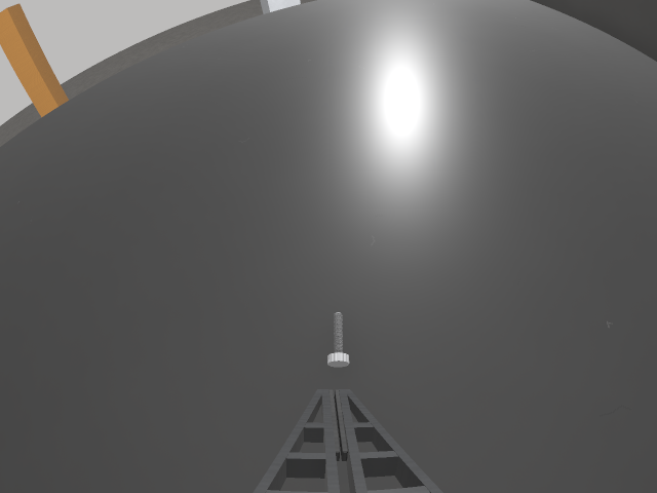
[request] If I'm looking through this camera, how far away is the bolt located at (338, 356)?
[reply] 0.145 m
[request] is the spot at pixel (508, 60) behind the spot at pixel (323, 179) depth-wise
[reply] Yes
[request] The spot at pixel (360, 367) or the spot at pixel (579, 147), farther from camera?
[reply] The spot at pixel (579, 147)
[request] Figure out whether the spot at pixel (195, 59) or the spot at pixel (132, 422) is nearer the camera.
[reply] The spot at pixel (132, 422)
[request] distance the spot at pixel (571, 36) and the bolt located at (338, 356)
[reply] 0.579 m
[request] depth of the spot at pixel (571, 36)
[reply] 0.384 m
